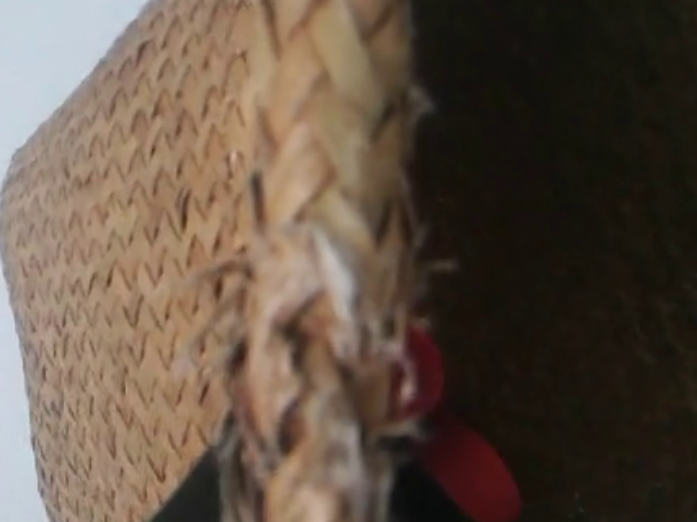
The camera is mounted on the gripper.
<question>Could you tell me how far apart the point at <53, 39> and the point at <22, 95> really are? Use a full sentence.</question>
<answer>The distance separating the point at <53, 39> and the point at <22, 95> is roughly 0.070 metres.</answer>
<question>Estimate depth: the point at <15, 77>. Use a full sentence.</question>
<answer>The point at <15, 77> has a depth from the camera of 0.585 metres.</answer>
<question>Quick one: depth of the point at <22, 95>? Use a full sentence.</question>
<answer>The distance between the camera and the point at <22, 95> comes out to 0.577 metres.</answer>
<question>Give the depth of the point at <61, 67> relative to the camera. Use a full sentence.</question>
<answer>Relative to the camera, the point at <61, 67> sits at a depth of 0.606 metres.</answer>
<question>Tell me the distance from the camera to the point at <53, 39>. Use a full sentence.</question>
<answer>The point at <53, 39> has a depth from the camera of 0.622 metres.</answer>
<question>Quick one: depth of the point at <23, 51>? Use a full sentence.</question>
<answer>The point at <23, 51> is at a depth of 0.604 metres.</answer>
